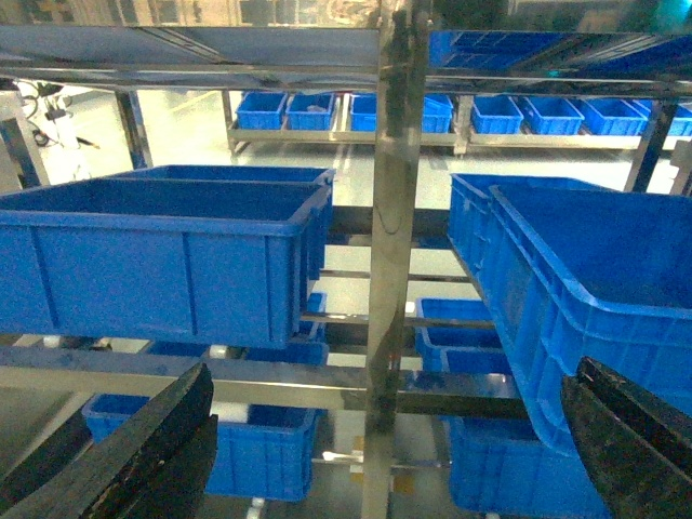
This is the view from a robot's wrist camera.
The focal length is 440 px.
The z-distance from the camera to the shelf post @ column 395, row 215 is 40.3cm.
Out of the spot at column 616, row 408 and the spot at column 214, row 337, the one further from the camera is the spot at column 214, row 337.
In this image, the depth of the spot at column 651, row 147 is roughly 106.3cm.
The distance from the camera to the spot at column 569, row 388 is 11.1cm.
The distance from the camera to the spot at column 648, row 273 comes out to 75.9cm.
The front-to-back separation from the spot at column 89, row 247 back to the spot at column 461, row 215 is 45.5cm.
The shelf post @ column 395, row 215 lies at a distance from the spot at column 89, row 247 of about 39.0cm.
